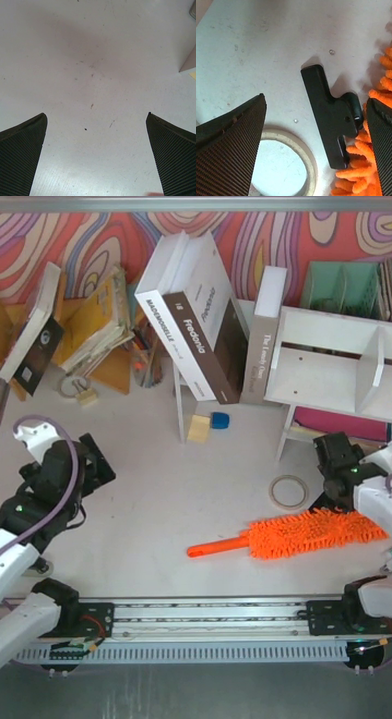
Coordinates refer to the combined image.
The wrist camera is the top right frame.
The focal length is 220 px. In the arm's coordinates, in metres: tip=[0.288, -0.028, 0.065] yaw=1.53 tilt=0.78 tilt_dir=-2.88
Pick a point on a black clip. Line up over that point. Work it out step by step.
Black clip: pixel (330, 113)
Where the gripper would land: (334, 86)
Error right in the image ≈ -0.001 m
Error up in the image ≈ -0.022 m
Image right, in the arm's axes = (cos(yaw), sin(yaw)) = (cos(1.53), sin(1.53)) = (0.041, 0.999)
Image up, in the arm's axes = (-sin(yaw), cos(yaw)) = (-0.999, 0.041)
Move = error right × image right + error up × image up = -0.001 × (0.041, 0.999) + (-0.022) × (-0.999, 0.041) = (0.022, -0.002) m
Goal = tip + move = (0.288, -0.028) + (0.022, -0.002) = (0.310, -0.030) m
Length of the move = √(0.022² + (-0.002)²) = 0.022 m
Already lined up (within 0.02 m)? 0.022 ≥ 0.02, so no
